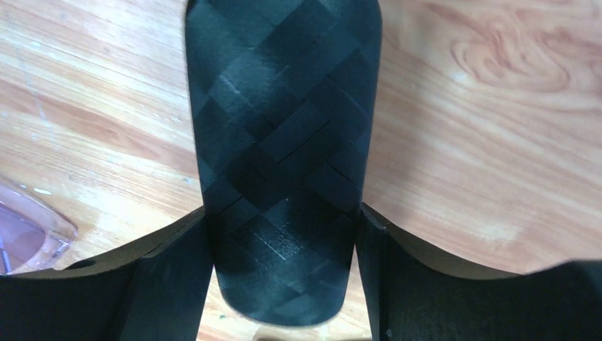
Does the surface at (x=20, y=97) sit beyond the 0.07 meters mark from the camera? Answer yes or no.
Yes.
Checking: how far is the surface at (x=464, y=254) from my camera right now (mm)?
Around 158 millimeters.
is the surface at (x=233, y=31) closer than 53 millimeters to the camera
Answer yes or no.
No.
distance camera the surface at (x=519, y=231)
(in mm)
Around 147 millimeters.
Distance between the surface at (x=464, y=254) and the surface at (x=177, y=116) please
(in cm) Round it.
Around 16 centimeters.
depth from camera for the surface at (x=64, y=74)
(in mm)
Around 133 millimeters.
